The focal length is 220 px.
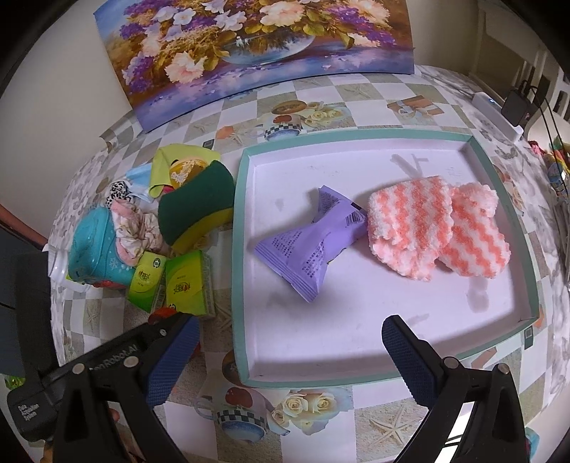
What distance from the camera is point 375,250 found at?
16.2 cm

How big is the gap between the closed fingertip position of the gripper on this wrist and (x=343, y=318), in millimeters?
65

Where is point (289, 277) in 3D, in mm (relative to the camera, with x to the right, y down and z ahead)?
(1, 21, 168)

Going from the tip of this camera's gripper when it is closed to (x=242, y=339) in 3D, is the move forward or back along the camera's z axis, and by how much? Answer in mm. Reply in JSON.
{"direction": "forward", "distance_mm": 34}

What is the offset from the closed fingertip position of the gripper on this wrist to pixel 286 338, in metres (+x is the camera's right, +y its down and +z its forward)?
(-0.003, 0.038, 0.047)

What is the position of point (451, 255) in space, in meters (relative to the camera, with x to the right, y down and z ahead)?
(0.138, 0.004, 0.148)

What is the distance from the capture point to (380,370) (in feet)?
0.487

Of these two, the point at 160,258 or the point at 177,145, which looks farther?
the point at 177,145

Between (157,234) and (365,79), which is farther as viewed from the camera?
(365,79)

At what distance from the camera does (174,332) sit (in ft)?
0.273

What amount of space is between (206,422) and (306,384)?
4.87 inches

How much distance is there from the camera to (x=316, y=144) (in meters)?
0.221

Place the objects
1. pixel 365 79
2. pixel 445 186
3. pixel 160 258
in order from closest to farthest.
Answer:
pixel 445 186 < pixel 160 258 < pixel 365 79

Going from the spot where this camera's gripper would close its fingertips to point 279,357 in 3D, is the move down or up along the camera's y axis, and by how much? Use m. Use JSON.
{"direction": "down", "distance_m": 0.054}

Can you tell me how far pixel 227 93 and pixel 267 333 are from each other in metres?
0.418

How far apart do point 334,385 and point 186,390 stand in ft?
0.500

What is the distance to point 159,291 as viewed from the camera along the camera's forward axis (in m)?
0.203

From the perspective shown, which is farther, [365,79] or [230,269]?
[365,79]

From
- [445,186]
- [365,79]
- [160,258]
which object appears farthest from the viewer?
[365,79]

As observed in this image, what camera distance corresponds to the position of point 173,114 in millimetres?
348

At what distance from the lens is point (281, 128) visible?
0.879 feet

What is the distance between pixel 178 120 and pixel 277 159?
292 mm

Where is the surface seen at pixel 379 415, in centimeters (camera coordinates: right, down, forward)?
(7.9, 14.2, 13.7)

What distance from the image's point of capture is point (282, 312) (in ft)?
0.606

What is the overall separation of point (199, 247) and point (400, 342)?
211mm

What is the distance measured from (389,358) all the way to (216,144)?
0.337 meters

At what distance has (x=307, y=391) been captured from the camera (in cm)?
15.9
